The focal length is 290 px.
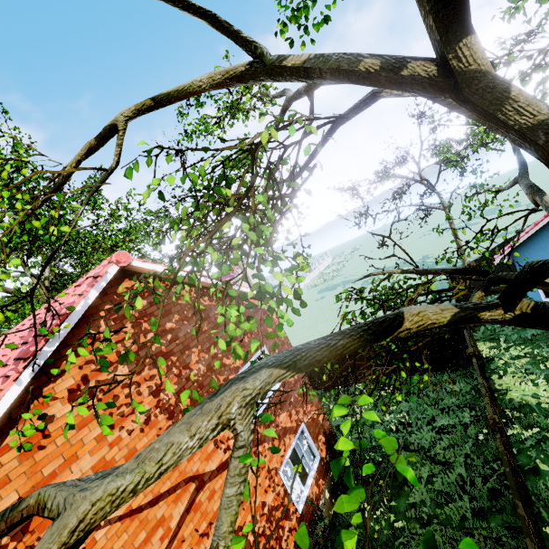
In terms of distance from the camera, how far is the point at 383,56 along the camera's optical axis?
9.88ft

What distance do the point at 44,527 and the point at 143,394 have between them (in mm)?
2223

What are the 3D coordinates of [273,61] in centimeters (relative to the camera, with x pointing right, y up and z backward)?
(-1, 266, -359)

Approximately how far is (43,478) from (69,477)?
356 mm

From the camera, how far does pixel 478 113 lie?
2837mm

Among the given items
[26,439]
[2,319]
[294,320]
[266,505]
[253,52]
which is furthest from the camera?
[294,320]

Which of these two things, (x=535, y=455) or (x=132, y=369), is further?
(x=535, y=455)

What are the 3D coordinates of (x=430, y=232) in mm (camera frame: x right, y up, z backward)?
(25937, 6891, -48284)

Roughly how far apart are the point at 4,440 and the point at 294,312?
4.65 metres

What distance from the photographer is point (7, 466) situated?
411 cm

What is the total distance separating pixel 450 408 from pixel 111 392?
11.9 metres

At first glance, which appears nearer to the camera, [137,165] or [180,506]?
[137,165]

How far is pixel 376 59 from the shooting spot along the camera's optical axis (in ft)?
9.98

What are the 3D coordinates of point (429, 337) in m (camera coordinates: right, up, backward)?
(1.98, -0.81, -3.74)

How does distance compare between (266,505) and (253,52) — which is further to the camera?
(266,505)

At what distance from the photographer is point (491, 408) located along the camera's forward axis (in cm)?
803

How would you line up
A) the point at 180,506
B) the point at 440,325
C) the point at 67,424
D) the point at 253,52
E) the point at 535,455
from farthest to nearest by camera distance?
the point at 535,455 → the point at 180,506 → the point at 253,52 → the point at 67,424 → the point at 440,325

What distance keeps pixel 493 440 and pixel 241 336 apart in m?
8.72

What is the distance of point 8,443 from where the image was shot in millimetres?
4195

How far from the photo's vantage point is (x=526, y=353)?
12.4 meters

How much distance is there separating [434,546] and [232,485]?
984 millimetres

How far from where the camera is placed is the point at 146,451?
153 cm

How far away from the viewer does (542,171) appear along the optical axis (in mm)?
55157
